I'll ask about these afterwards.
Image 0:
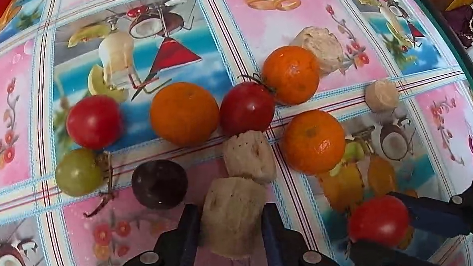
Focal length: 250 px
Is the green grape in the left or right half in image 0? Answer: left
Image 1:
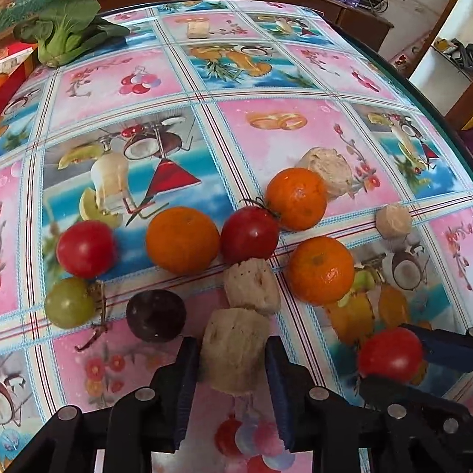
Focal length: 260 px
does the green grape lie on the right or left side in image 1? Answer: left
